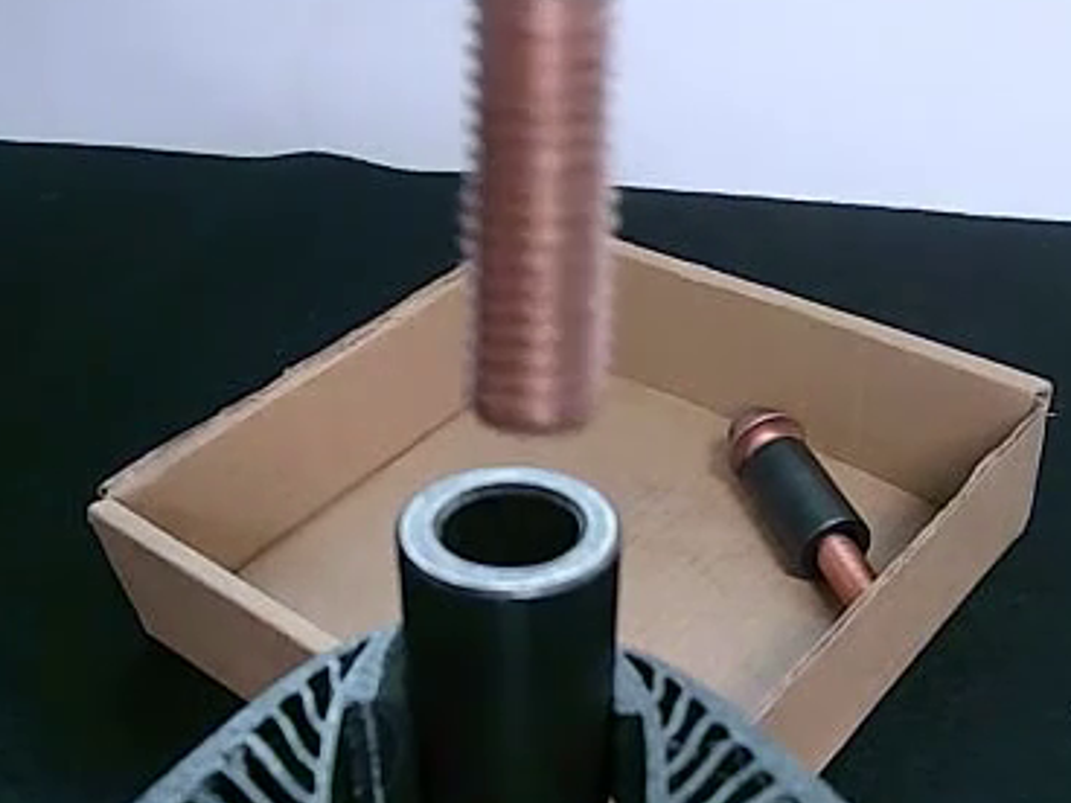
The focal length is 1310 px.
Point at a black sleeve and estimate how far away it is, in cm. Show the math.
Pixel: (502, 647)
Opposite edges: (405, 685), (612, 685)
Apparent size = 612 - 405 = 207 px
Actual size ~ 1.8 cm
Distance = focal length * actual size / apparent size = 1310 * 1.8 / 207 = 11.4 cm
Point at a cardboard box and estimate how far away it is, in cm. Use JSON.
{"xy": [918, 426], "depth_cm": 36.7}
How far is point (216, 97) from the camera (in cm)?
56.6
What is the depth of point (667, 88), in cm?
51.9
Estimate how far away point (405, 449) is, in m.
0.394
